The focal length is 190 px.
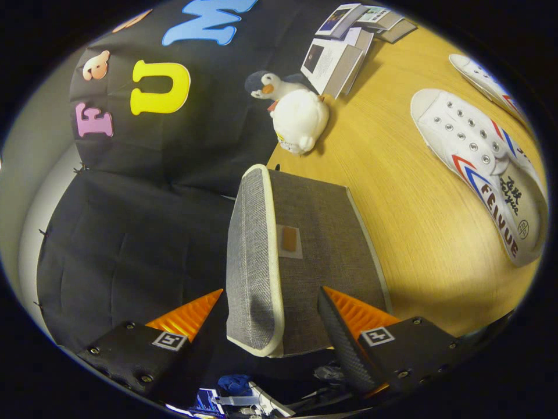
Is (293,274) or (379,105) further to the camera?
(379,105)

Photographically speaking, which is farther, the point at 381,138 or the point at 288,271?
the point at 381,138

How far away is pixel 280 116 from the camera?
42.2cm

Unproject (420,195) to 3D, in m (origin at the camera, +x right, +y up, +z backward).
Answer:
(0.184, 0.022, -0.197)

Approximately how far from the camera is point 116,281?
1.880 feet

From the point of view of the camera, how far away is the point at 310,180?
0.30 m

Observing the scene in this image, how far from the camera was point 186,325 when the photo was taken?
7.9cm

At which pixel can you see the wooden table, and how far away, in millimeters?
[393,185], 243 millimeters

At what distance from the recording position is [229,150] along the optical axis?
2.926ft

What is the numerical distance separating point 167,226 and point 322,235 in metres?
0.92

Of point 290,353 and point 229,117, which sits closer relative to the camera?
point 290,353

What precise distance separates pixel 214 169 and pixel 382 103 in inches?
36.14

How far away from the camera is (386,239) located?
0.795 feet

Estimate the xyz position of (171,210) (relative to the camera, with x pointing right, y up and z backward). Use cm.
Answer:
(-59.6, -0.4, -94.6)

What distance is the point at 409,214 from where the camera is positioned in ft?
0.69

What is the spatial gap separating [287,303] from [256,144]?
0.85m

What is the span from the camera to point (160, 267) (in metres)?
0.74

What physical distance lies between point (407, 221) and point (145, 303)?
974 mm
